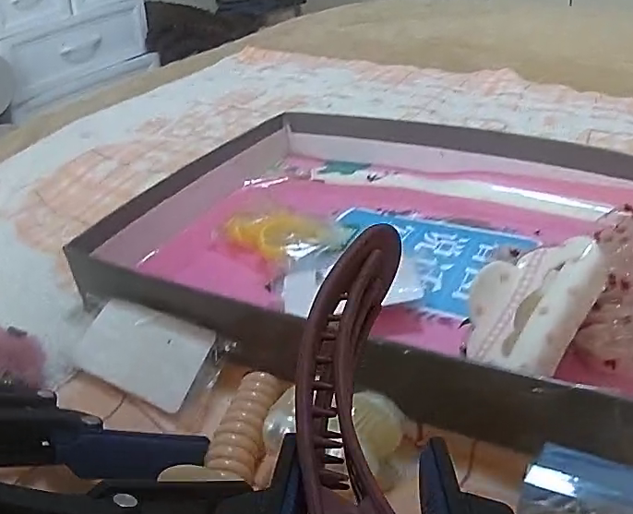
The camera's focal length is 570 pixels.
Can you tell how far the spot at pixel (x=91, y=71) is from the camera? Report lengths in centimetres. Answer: approximately 152.9 centimetres
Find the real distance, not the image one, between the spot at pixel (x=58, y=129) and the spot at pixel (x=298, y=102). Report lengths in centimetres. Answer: approximately 31.7 centimetres
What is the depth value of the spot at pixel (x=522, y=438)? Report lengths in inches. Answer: approximately 7.2 inches
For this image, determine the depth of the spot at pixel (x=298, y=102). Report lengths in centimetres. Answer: approximately 59.3 centimetres
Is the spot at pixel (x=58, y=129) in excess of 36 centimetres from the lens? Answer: yes
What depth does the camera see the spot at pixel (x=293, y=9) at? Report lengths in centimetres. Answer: approximately 238.8 centimetres
